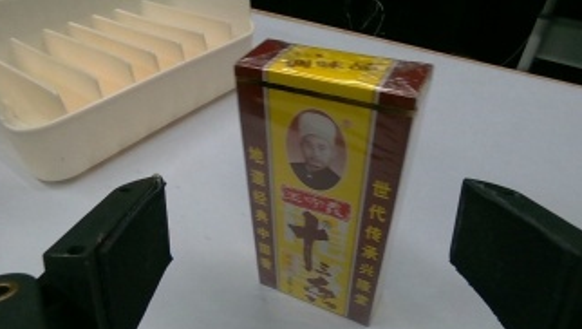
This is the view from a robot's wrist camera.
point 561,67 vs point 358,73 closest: point 358,73
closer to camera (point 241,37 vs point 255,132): point 255,132
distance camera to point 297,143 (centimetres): 13.2
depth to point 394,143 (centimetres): 11.6
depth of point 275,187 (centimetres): 14.9
